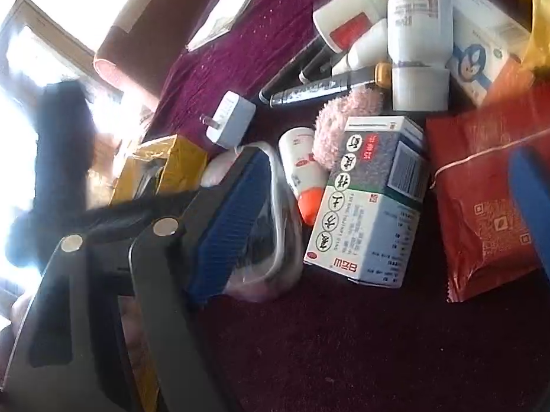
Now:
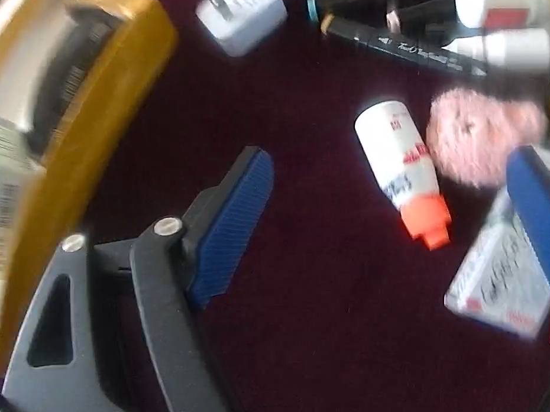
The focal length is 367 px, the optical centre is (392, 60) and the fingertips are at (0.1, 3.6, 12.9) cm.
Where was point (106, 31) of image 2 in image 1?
[161, 168]
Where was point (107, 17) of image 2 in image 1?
[162, 160]
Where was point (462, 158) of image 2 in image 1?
[323, 151]
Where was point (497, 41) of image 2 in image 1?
[353, 50]
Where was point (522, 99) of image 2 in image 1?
[354, 87]
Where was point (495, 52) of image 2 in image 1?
[353, 59]
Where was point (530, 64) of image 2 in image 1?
[378, 52]
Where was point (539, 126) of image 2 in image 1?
[363, 101]
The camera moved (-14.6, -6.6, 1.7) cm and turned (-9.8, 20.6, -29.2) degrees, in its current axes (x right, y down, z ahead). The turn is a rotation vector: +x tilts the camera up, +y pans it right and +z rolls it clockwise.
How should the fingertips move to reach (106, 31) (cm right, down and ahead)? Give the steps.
In image 1: (161, 168)
Lens distortion: too large to triangulate
Depth by eye ~ 18.2 cm
Right of the camera ~ -18.3 cm
Down from the camera ~ -1.9 cm
From the fingertips = (right, down, depth) - fingertips = (-18.3, -1.9, 18.2) - (0.1, 3.6, 12.9) = (-18.4, -5.5, 5.3) cm
Between the fingers? no
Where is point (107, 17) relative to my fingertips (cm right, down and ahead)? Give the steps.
In image 1: (162, 160)
Lens distortion: too large to triangulate
Depth by eye ~ 18.9 cm
Right of the camera ~ -19.0 cm
Down from the camera ~ -2.9 cm
From the fingertips = (right, down, depth) - fingertips = (-19.0, -2.9, 18.9) - (0.1, 3.6, 12.9) = (-19.1, -6.5, 6.0) cm
Between the fingers? no
